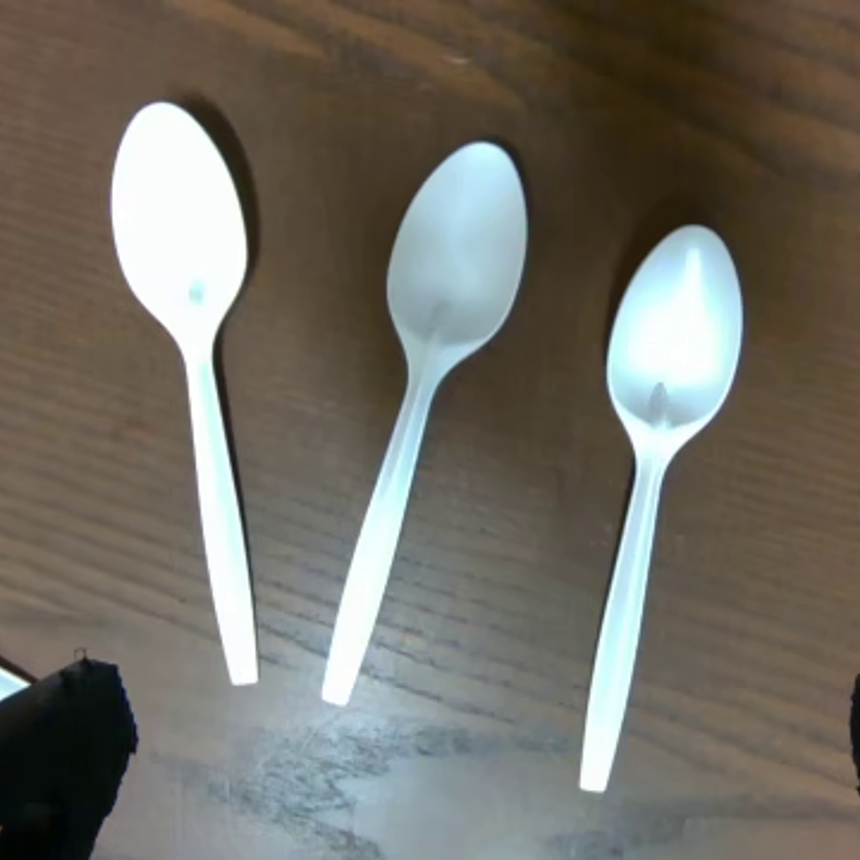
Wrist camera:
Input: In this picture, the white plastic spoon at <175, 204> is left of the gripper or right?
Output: Left
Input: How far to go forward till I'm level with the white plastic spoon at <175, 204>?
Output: 6.2 in
